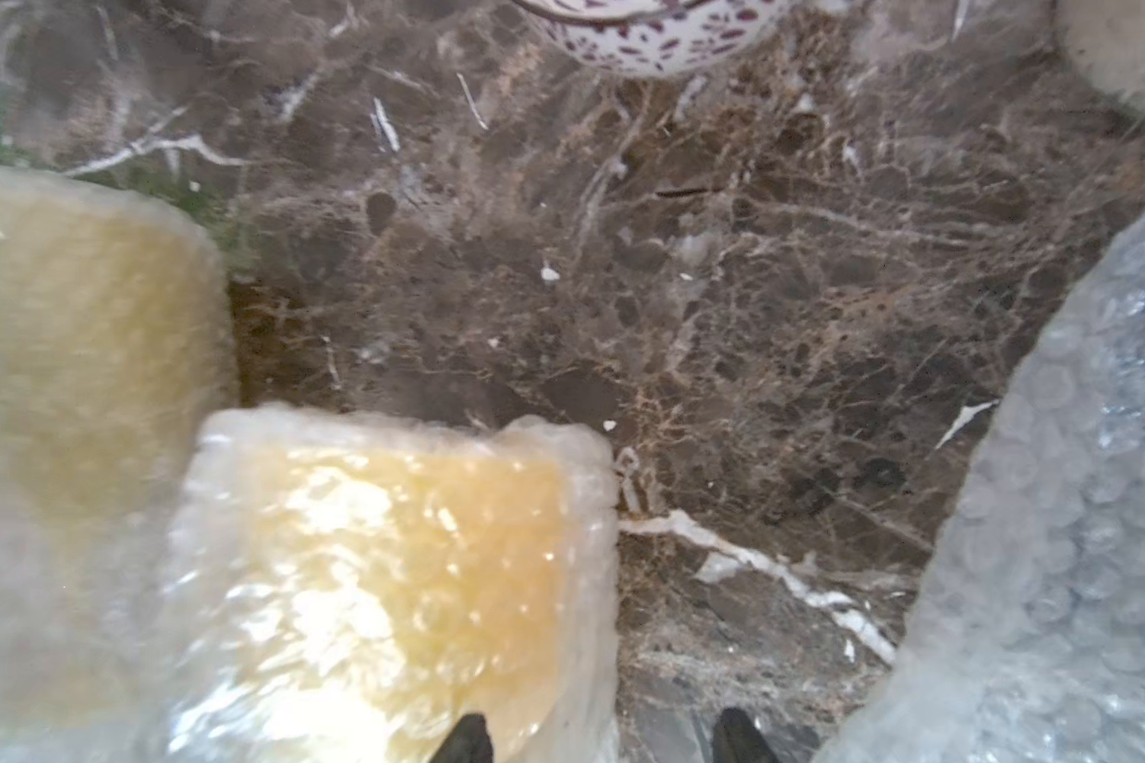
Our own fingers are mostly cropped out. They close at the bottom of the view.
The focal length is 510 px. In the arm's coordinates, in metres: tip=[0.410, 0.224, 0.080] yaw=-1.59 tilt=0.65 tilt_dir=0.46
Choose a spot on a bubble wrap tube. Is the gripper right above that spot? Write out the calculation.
Bubble wrap tube: at (51, 318)
Going straight down, the gripper lands at: (676, 643)
Gap right in the image: about -0.198 m
Gap up in the image: about 0.097 m
Image right, in the arm's axes = (cos(yaw), sin(yaw)) = (cos(-1.59), sin(-1.59)) = (-0.019, -1.000)
Image up, in the arm's axes = (-sin(yaw), cos(yaw)) = (1.000, -0.019)
Move = gap right * image right + gap up * image up = -0.198 * (-0.019, -1.000) + 0.097 * (1.000, -0.019) = (0.101, 0.196) m
Target = tip + move = (0.410, 0.224) + (0.101, 0.196) = (0.511, 0.420) m
Distance to move = sqrt(0.101^2 + 0.196^2) = 0.220 m
Lined up (within 0.02 m)? 0.220 >= 0.02, so no
